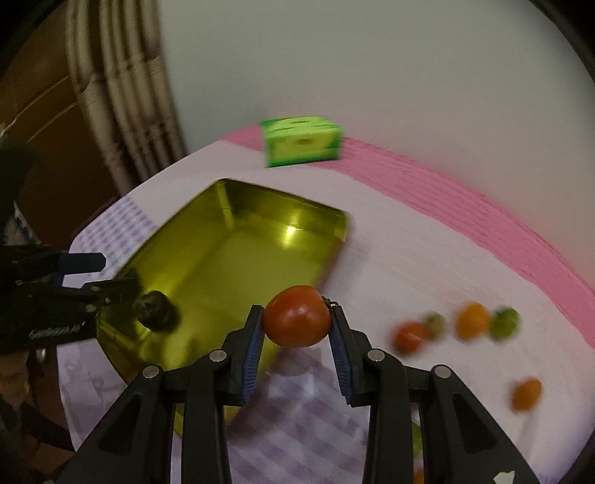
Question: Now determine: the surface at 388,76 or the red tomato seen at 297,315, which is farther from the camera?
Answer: surface at 388,76

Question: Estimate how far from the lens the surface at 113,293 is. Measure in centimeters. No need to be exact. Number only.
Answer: 13

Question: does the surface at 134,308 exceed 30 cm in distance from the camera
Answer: no

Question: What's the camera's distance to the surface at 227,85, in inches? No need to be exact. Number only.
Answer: 22

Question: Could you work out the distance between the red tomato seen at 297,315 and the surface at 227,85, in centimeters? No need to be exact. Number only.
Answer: 74

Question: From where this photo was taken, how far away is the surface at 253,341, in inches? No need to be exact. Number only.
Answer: 4

